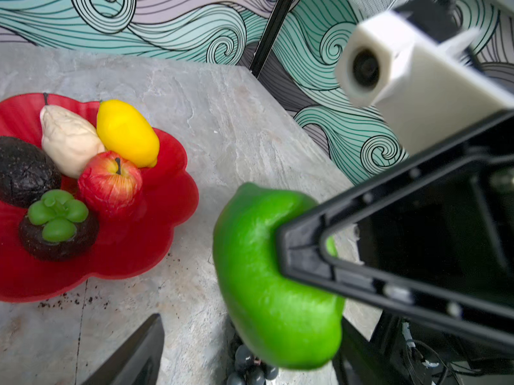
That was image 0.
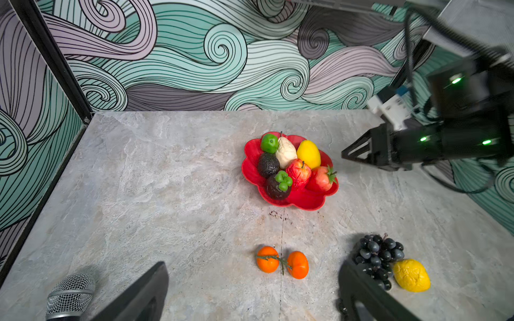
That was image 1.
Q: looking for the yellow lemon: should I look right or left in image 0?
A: left
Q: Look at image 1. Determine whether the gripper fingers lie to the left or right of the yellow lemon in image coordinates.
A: left
